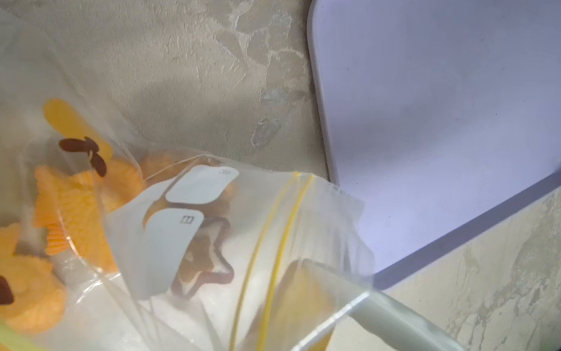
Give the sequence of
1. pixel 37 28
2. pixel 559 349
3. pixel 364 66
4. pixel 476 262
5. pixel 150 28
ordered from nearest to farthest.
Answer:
pixel 37 28 → pixel 150 28 → pixel 364 66 → pixel 476 262 → pixel 559 349

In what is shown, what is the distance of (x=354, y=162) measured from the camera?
0.253 metres

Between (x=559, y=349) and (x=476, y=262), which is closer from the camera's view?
(x=476, y=262)

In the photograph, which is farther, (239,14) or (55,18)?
(239,14)

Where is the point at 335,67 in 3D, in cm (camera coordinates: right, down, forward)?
(3.6, -6.8, 23.5)

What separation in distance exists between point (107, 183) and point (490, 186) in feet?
1.072

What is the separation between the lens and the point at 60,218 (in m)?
0.153

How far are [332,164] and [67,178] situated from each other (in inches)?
6.53

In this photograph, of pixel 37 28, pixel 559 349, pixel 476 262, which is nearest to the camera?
pixel 37 28

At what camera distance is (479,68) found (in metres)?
0.303

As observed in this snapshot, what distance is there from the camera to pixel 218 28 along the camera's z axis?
19.5cm

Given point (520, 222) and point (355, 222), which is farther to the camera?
point (520, 222)

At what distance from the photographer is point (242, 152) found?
0.688ft

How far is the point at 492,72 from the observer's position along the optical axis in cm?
31.2

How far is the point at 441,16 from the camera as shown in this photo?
276 millimetres

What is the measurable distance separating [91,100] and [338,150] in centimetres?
16.1

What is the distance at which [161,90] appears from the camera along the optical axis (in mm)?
183

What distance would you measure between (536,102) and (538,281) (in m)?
0.189

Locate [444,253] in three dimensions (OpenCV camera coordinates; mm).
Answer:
(145, 67, 312)

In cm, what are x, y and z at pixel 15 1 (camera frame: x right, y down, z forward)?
(-12.4, -7.6, 14.7)

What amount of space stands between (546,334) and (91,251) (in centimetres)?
51.3

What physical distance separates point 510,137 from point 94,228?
357mm

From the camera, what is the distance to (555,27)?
344 mm
